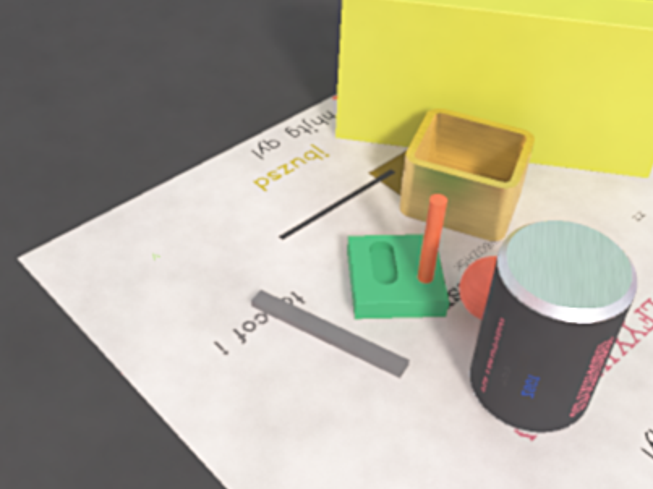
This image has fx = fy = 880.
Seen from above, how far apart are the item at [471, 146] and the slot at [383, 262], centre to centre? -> 0.105 m.
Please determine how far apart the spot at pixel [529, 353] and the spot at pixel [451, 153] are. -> 0.244 m.
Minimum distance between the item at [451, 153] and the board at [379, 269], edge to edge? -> 0.025 m.
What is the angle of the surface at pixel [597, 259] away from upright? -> 90 deg.
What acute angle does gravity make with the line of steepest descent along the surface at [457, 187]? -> 0 deg.
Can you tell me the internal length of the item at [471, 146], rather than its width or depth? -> 0.070 m.
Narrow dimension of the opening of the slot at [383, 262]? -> 0.017 m.
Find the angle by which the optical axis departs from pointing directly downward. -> 45 deg.
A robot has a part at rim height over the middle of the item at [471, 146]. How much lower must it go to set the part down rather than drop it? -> 0.045 m.
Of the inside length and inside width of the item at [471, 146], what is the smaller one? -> 0.059 m.
